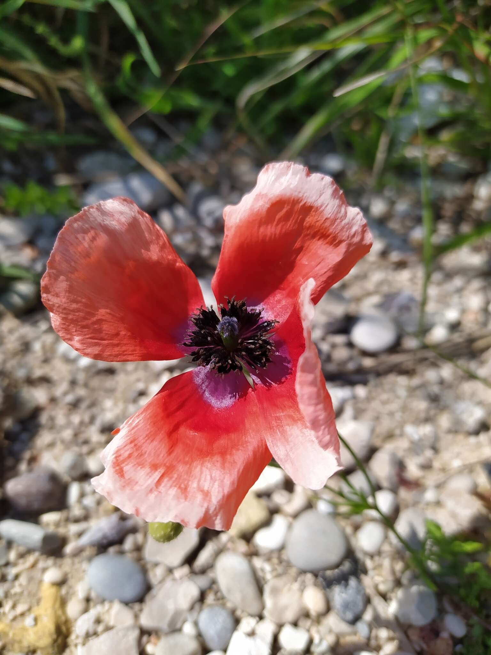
Going by depth from the camera, is the pink petal at (x=118, y=285) the nearer one relative to the surface at (x=326, y=549)?

Yes.

The poppy flower is how far from the camera? Reply in plain English.

The camera is 18.6 cm from the poppy flower.

Tell me how far into the scene the surface at (x=38, y=512) sits, measured from the camera. Reply in plain English.

Its depth is about 21.5 cm.

Tell me if the surface at (x=126, y=245) is farther away than the surface at (x=291, y=11).

No.

